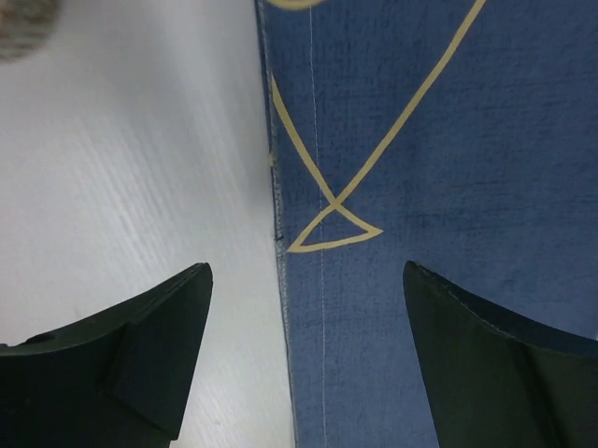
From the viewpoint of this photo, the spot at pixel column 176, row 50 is 0.16 meters away.
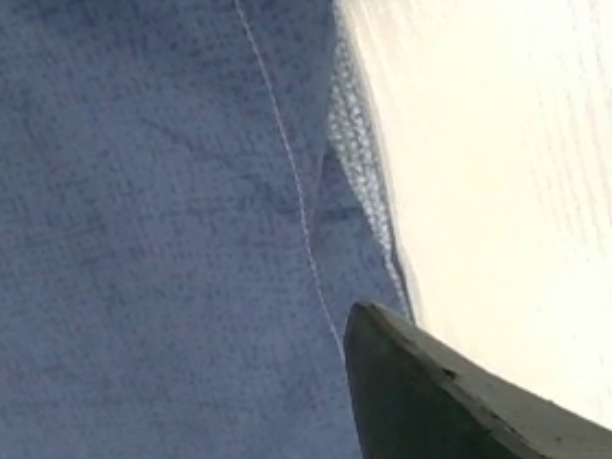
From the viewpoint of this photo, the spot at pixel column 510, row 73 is 0.21 meters away.
